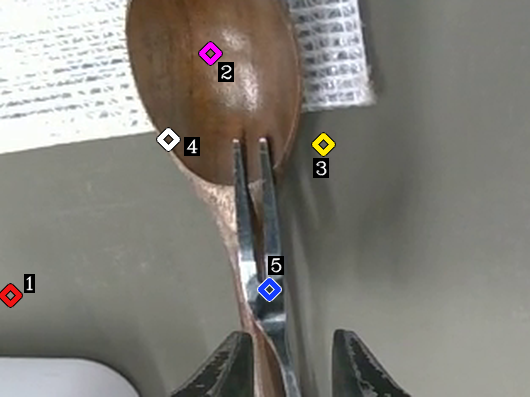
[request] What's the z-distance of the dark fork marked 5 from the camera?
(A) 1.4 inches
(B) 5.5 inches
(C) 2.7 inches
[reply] (B) 5.5 inches
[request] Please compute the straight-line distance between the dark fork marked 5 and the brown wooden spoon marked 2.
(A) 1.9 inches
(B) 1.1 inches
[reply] (A) 1.9 inches
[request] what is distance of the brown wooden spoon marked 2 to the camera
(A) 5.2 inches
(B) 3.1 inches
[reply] (A) 5.2 inches
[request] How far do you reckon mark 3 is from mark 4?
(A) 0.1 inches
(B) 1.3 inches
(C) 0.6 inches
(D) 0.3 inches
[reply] (B) 1.3 inches
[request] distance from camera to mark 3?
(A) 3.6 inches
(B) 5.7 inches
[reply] (B) 5.7 inches
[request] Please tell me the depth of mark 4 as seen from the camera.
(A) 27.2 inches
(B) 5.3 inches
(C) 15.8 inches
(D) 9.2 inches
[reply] (B) 5.3 inches
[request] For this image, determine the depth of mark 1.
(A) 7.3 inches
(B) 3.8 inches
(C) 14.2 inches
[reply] (A) 7.3 inches
